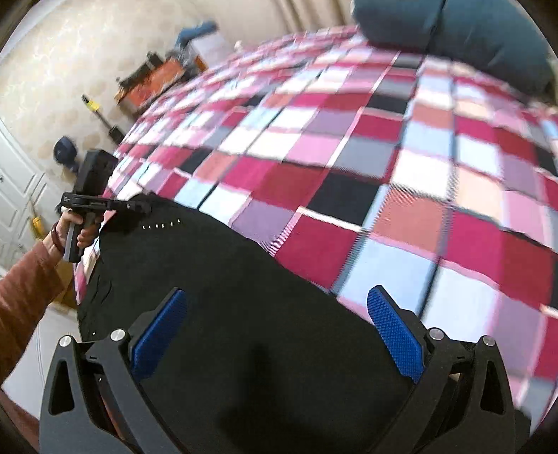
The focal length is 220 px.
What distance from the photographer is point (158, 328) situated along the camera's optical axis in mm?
75

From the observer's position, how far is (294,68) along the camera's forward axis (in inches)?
17.94

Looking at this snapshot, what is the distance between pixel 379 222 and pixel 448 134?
0.169 meters

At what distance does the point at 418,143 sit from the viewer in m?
0.207

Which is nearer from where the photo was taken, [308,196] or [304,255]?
[304,255]

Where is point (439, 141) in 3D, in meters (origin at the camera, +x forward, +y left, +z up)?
(0.197, -0.194, 0.102)

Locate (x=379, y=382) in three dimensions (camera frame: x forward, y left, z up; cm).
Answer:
(10.8, -6.8, -10.4)

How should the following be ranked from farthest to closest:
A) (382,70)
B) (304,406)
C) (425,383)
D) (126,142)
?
(126,142) → (382,70) → (304,406) → (425,383)

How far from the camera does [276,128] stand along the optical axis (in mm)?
317

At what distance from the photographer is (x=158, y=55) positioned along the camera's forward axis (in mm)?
1271

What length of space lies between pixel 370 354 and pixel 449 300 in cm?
7.3

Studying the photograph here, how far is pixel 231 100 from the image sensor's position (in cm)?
46.7

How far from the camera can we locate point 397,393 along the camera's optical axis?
9.8 cm

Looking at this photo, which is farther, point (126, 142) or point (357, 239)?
point (126, 142)

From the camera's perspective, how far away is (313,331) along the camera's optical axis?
0.474ft

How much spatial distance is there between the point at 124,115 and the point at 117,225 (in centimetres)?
193.1

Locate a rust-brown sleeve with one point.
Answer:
(25,291)

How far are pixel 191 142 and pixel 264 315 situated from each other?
1.278 ft
